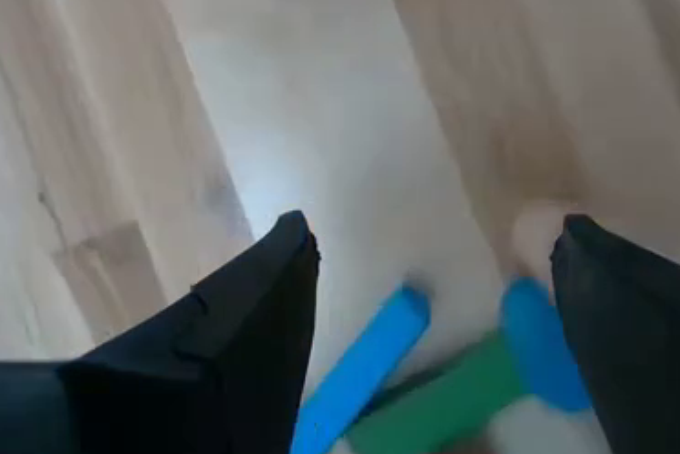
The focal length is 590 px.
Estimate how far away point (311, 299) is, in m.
0.097
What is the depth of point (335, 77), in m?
0.237
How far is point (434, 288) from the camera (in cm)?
23.4
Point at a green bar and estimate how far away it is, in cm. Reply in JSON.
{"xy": [446, 394], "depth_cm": 21.7}
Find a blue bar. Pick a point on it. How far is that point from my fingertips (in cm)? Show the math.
Where the fingertips would meet: at (433, 246), depth ≈ 11.0 cm
Blue bar: at (364, 368), depth ≈ 21.2 cm
Ahead = object depth - fingertip depth = 21.2 - 11.0 = 10.2 cm
Right of the fingertips ≈ -1.5 cm
Down from the fingertips ≈ 6.2 cm
Straight-line distance = √(ahead² + right² + down²) = √(10.2² + (-1.5)² + 6.2²) = 12.0 cm
